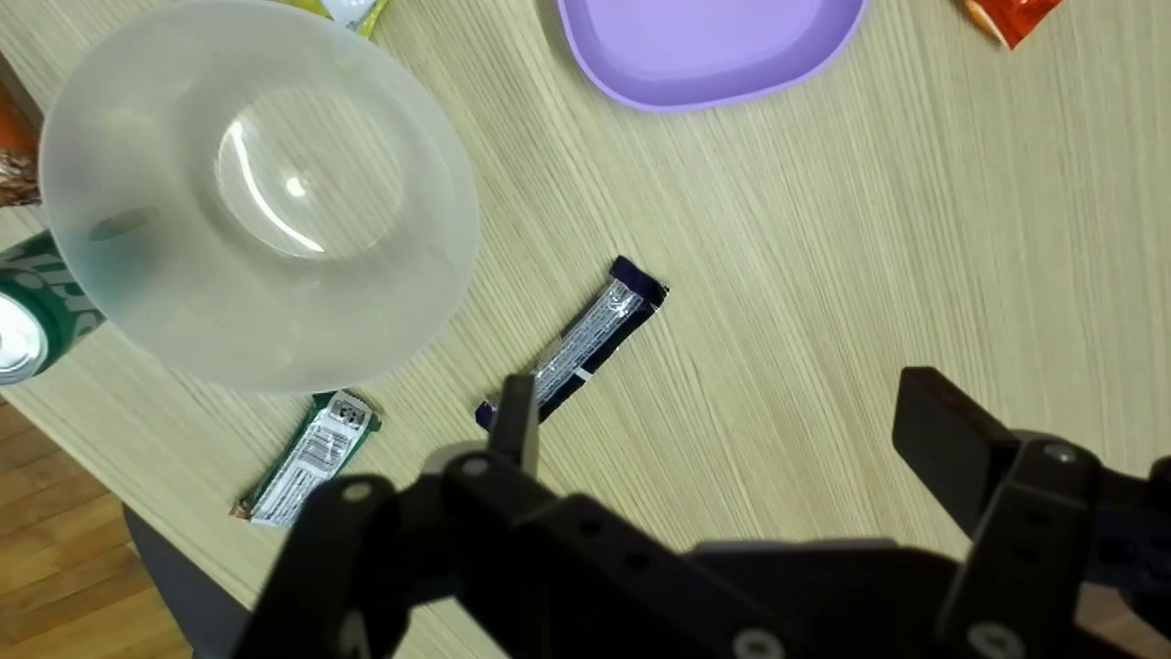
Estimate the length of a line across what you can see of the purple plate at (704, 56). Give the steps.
Real span: about 15.7 cm
Edge pixels: (574, 56), (835, 56)
Apparent span = 835 - 574 = 261 px
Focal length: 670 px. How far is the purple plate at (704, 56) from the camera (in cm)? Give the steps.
Depth = focal length * real span / apparent span = 670 * 15.7 / 261 = 40.3 cm
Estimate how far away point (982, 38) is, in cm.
43.9
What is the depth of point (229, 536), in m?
0.506
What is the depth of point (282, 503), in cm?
47.4
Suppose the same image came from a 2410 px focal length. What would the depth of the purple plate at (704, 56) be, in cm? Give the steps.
Depth = focal length * real span / apparent span = 2410 * 15.7 / 261 = 145.0 cm
